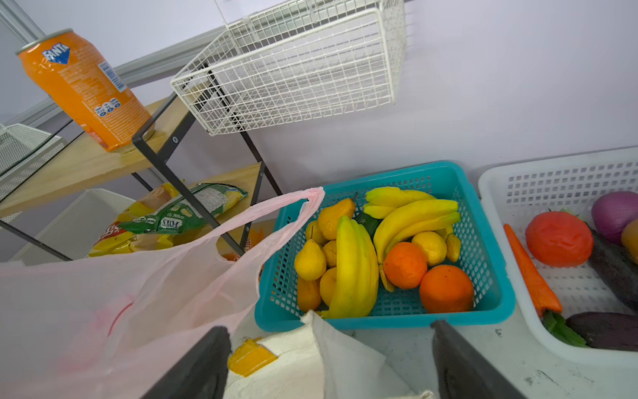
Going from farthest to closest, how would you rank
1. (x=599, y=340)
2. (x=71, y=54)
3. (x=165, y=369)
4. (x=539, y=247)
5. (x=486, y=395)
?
(x=539, y=247) > (x=599, y=340) > (x=71, y=54) > (x=165, y=369) > (x=486, y=395)

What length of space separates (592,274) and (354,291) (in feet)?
1.127

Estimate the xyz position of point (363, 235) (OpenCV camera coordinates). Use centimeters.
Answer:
(7.8, 5.8, 43.2)

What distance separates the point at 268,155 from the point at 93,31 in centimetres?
39.4

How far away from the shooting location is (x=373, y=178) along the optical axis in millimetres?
484

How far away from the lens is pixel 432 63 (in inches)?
14.50

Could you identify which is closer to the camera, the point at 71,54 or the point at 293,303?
the point at 71,54

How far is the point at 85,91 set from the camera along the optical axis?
0.864ft

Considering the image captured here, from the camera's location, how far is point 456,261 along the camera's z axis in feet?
1.314

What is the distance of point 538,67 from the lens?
13.06 inches

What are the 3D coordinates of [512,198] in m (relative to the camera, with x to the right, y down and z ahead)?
(0.332, -0.003, 0.418)

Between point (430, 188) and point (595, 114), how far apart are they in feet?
0.808

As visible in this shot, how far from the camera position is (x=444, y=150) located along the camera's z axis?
463mm

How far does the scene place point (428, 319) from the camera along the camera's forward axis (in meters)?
0.300

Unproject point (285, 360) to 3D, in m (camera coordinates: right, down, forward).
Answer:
(-0.033, 0.151, 0.257)

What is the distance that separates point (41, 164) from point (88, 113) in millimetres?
256

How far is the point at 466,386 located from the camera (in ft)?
0.235

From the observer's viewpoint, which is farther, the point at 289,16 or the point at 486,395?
the point at 289,16

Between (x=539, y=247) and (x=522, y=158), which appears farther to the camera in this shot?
(x=522, y=158)

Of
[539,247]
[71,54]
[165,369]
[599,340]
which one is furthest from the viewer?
[539,247]

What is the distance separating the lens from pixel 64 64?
0.815 feet

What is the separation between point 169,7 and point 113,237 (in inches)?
14.08
